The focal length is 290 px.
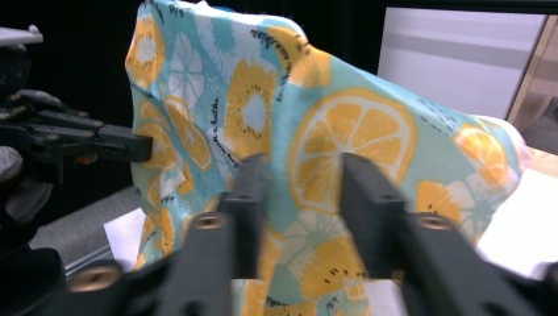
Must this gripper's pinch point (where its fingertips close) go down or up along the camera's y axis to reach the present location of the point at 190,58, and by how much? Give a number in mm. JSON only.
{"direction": "up", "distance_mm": 70}

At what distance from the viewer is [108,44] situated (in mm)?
986

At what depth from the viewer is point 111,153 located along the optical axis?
0.759ft

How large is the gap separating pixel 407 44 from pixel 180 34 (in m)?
1.57

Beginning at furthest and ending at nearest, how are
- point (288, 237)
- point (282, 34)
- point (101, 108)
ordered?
point (101, 108) → point (288, 237) → point (282, 34)

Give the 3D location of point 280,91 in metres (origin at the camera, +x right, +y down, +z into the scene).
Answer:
(0.001, -0.028, 0.122)

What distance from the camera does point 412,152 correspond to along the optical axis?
132mm

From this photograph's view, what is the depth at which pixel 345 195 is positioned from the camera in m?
0.10

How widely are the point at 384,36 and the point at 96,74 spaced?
4.558 feet

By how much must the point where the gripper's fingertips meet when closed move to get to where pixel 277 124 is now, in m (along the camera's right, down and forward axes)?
(-0.009, -0.021, 0.011)

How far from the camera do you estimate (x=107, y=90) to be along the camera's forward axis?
3.469ft

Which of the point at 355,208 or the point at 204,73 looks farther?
the point at 204,73

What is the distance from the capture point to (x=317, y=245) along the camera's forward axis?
14.6cm

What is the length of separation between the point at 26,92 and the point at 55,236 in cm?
135.9

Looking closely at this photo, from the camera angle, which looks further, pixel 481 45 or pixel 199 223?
pixel 481 45

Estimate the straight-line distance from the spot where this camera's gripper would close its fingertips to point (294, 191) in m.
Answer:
0.02

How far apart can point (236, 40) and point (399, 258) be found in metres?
0.12

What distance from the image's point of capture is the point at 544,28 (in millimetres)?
1065

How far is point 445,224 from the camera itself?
0.224ft

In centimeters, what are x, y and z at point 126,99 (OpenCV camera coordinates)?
(-59.5, -23.0, 111.8)

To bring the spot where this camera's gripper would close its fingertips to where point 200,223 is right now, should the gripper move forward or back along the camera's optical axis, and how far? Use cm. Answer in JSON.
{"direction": "back", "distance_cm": 4.1}

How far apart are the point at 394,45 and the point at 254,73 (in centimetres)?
163.1

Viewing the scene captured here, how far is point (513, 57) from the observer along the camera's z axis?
1.15 metres

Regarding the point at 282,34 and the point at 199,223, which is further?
the point at 282,34

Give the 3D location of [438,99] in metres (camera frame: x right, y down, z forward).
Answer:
(0.827, -0.301, 1.466)

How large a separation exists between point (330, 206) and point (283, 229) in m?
0.03

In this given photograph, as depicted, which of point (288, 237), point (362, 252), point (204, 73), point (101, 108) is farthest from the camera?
point (101, 108)
